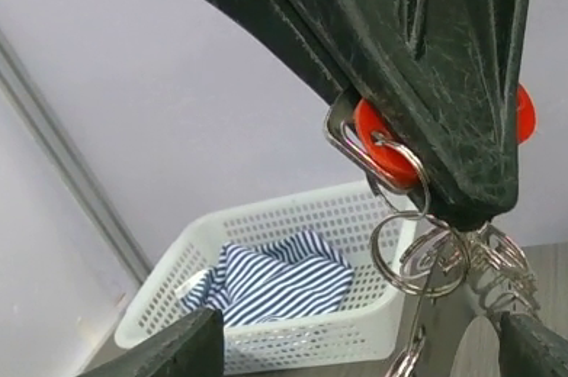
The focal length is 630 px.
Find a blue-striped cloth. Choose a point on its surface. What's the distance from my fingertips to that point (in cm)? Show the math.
Where the fingertips would meet: pixel (359, 324), depth ~ 14.9 cm
Blue-striped cloth: pixel (273, 282), depth ~ 79.8 cm
Forward = object depth - fingertip depth = 79.8 - 14.9 = 64.9 cm
Right of the fingertips ~ -12.0 cm
Down from the fingertips ~ 2.4 cm
Total distance = sqrt(forward**2 + right**2 + down**2) = sqrt(64.9**2 + (-12.0)**2 + 2.4**2) = 66.0 cm
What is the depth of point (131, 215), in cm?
97.1
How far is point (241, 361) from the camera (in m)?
0.721
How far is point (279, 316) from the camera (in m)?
0.755
